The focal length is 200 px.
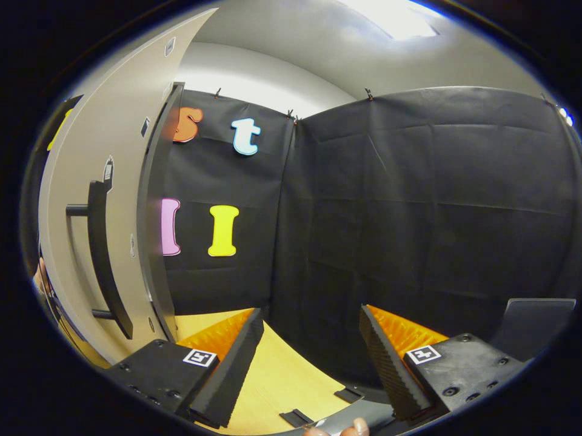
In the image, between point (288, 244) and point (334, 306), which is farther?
point (288, 244)

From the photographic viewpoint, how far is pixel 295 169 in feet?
3.77

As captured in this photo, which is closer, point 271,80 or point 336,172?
point 336,172

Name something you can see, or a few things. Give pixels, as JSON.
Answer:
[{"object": "wooden table", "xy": [278, 375]}, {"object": "door", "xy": [84, 157]}]

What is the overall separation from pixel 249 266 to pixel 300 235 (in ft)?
1.25

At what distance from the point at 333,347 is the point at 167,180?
51.72 inches

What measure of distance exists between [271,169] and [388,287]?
97.4 cm

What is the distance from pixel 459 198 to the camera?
19.00 inches

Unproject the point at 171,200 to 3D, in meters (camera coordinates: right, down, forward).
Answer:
(-0.598, -0.104, 0.834)

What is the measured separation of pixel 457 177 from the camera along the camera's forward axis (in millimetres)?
488

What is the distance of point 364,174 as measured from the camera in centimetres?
79.1

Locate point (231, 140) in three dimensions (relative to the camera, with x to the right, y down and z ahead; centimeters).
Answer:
(-34.6, -49.8, 99.1)

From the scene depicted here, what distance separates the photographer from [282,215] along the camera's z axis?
3.902ft

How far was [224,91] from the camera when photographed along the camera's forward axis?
3.114 ft

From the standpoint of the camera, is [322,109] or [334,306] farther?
[322,109]

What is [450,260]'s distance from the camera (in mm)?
494

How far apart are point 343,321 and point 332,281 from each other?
0.24 metres

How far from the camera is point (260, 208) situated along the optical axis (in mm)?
1142
